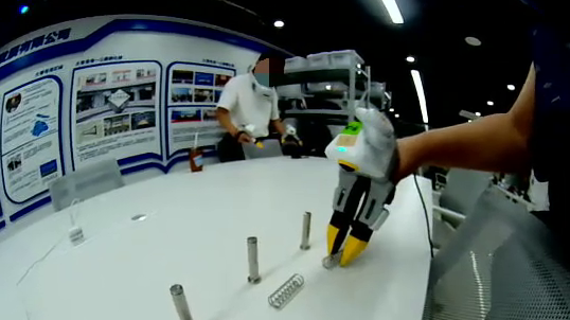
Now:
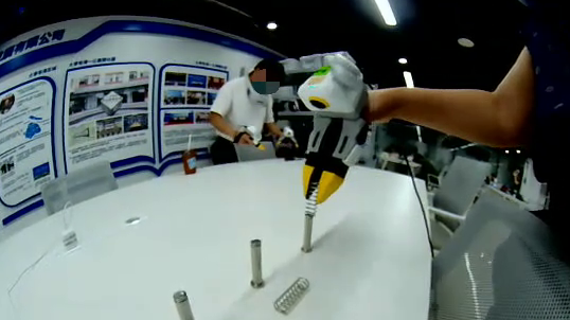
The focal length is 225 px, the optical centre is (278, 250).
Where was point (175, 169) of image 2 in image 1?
[182, 166]
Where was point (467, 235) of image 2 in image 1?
[468, 235]
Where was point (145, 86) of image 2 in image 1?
[152, 84]
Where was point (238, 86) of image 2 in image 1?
[244, 82]
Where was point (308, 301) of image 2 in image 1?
[303, 297]
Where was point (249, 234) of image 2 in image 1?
[247, 231]
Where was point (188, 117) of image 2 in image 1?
[195, 114]
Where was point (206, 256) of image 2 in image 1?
[206, 253]
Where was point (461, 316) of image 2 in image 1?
[457, 316]
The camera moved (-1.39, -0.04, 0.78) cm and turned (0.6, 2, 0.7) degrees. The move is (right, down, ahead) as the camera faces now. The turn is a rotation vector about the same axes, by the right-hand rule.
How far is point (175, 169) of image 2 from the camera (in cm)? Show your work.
Match in image 1: (182, 166)
Lens distortion: too large to triangulate
Depth by eye ≈ 221.7 cm
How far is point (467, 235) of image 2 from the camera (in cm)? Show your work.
Match in image 1: (468, 235)
Lens distortion: too large to triangulate
Depth by eye ≈ 27.0 cm
